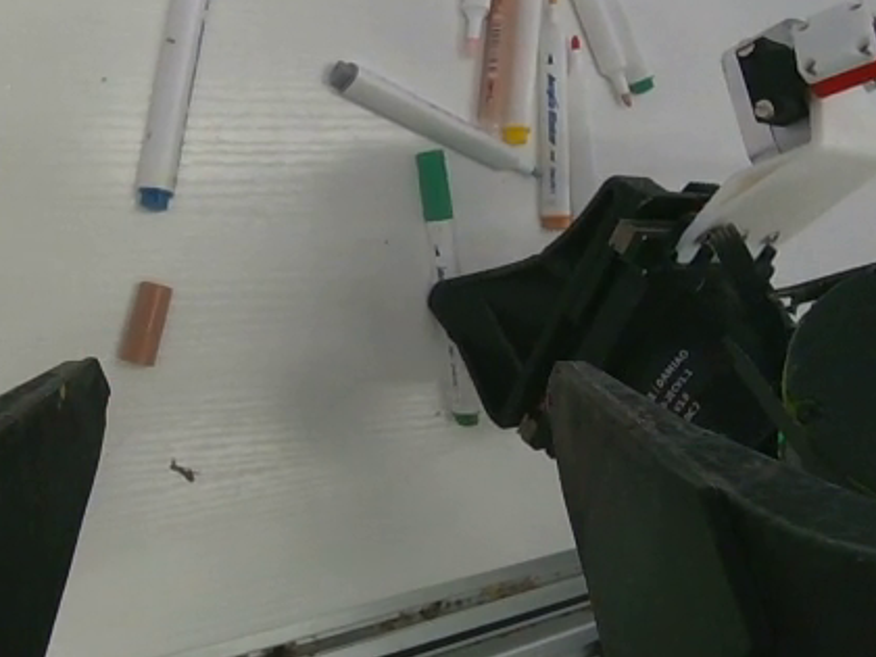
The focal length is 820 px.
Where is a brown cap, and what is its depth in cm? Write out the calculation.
Location: (147, 320)
Opposite edges: (134, 364), (154, 285)
Span in pixels = sqrt((154 - 134)**2 + (364 - 285)**2) = 81 px
True span ~ 3.0 cm
Depth = focal length * true span / span in pixels = 820 * 3.0 / 81 = 30.4 cm
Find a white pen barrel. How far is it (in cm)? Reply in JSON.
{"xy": [178, 57], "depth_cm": 30.0}
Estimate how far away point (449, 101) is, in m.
0.362
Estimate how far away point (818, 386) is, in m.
0.166
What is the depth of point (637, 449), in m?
0.106
